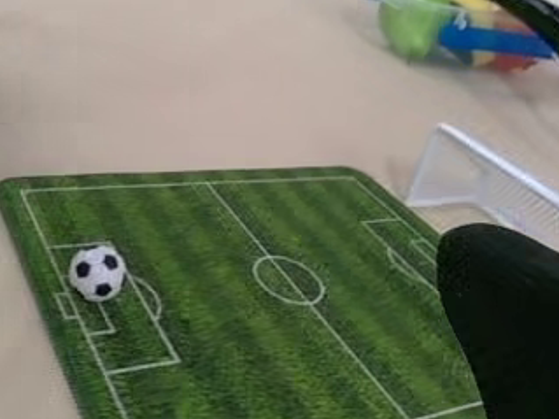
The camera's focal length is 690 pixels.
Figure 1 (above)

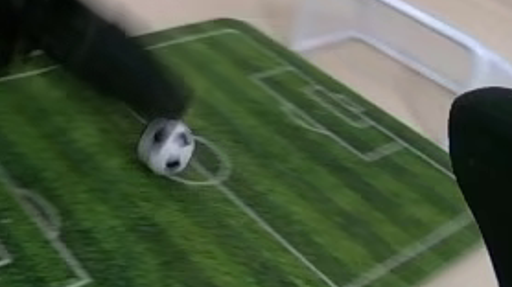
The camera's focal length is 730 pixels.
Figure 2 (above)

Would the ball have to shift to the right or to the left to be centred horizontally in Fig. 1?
Right.

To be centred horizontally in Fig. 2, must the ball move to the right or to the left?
Right.

